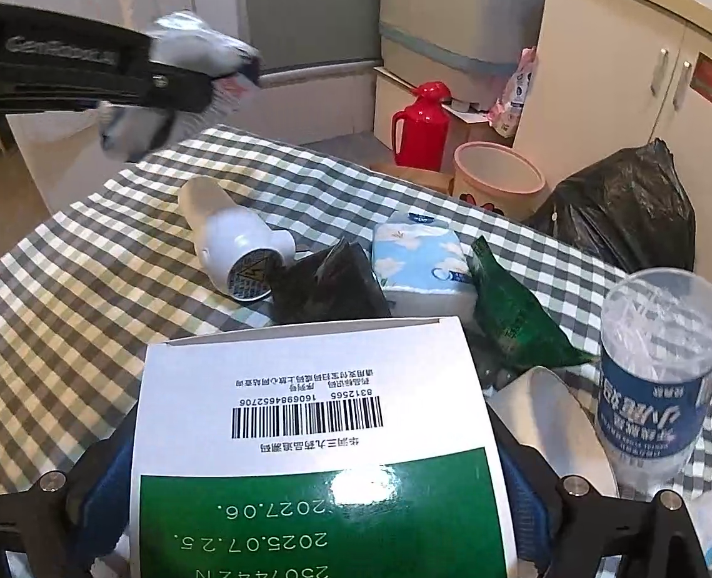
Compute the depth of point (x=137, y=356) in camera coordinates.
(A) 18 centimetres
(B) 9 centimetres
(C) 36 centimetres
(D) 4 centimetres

A

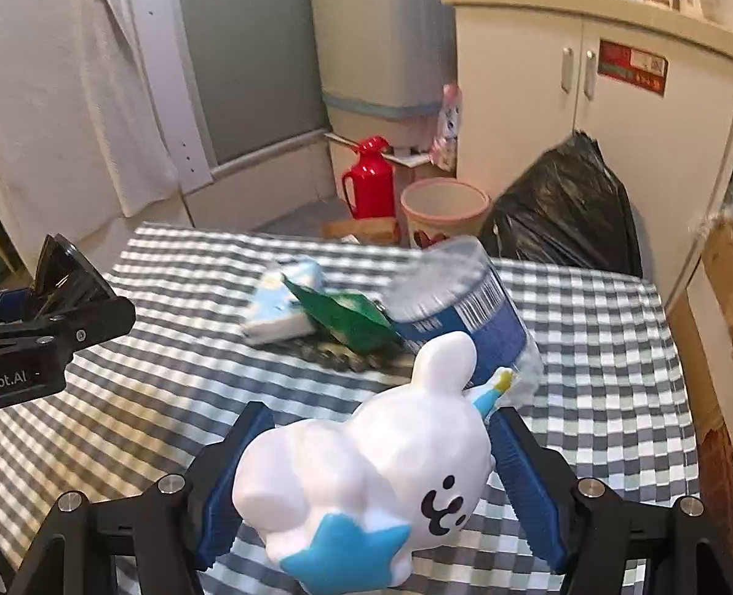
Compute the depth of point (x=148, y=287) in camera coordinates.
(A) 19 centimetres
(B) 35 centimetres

B

